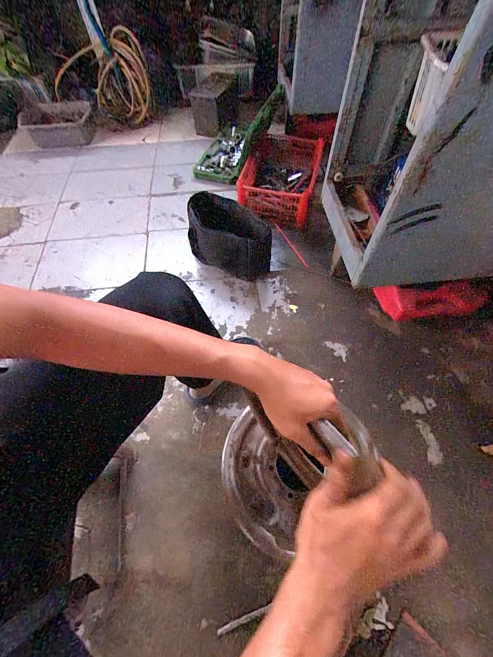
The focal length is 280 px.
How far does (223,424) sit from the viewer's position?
2.468 ft

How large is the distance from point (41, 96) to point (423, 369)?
2.023 meters

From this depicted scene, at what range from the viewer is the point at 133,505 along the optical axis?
65.5cm

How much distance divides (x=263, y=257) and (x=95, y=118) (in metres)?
1.179

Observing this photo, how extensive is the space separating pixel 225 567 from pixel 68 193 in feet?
4.926

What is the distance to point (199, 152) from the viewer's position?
1335 millimetres

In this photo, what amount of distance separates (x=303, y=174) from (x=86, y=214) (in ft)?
3.070

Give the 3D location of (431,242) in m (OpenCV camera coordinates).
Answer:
(0.409, -0.190, 0.618)

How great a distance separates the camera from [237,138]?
4.305ft

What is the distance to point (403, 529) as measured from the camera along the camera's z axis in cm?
24.6

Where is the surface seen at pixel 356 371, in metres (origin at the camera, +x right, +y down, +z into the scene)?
(0.329, 0.129, 0.839)

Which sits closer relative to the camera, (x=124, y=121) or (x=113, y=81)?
(x=113, y=81)

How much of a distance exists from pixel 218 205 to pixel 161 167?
630 mm

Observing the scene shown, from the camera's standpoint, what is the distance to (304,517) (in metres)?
0.262

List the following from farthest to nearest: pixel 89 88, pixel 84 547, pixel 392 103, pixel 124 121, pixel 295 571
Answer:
pixel 124 121 → pixel 89 88 → pixel 392 103 → pixel 84 547 → pixel 295 571

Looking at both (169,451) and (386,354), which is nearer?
(169,451)

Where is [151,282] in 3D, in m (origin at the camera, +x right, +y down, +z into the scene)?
(-0.133, -0.065, 0.392)

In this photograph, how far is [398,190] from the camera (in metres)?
0.521

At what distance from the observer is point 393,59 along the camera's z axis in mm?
558

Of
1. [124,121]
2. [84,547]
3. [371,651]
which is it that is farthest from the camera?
[124,121]

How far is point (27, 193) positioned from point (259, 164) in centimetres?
107.7

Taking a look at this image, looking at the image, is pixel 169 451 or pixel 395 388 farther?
pixel 395 388

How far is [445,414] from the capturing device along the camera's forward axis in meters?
0.745
